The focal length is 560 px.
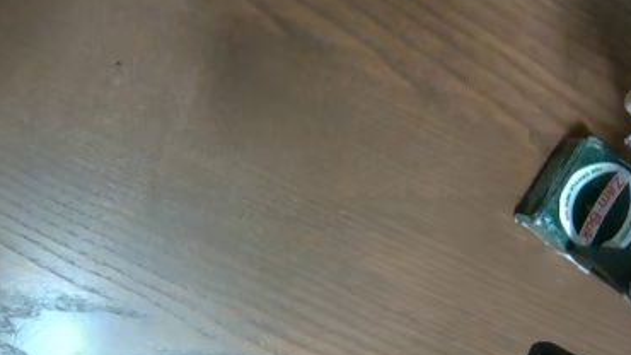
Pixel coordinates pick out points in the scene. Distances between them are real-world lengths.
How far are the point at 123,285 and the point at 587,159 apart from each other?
28.2cm

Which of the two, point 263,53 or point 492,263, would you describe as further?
point 492,263

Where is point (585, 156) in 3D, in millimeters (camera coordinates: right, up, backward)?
(158, 13, -348)

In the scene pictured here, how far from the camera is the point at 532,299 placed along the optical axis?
37.3 centimetres

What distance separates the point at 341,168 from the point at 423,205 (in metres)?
0.057

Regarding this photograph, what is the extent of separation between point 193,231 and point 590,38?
0.915ft

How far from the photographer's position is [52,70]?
0.293 meters

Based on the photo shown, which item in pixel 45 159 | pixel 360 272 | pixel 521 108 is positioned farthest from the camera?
pixel 521 108

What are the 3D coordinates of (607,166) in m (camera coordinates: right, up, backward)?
(0.171, 0.007, -0.351)

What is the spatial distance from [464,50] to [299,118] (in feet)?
0.369

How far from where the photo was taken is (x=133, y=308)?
309 millimetres

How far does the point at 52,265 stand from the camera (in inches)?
11.69

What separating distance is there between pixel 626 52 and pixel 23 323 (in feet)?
1.340

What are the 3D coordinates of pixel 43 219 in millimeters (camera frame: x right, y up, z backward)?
(-153, -24, -295)

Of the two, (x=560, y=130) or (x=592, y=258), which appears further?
(x=560, y=130)

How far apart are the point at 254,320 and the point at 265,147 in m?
0.103

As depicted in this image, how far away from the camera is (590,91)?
37.7cm

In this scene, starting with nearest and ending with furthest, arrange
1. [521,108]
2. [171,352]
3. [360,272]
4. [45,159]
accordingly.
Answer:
[45,159] → [171,352] → [360,272] → [521,108]

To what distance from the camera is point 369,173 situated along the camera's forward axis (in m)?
0.342

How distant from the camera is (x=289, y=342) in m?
0.333

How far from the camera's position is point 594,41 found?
1.235 ft

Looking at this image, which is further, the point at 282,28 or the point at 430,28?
the point at 430,28

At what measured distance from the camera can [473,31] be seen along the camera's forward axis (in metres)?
0.356
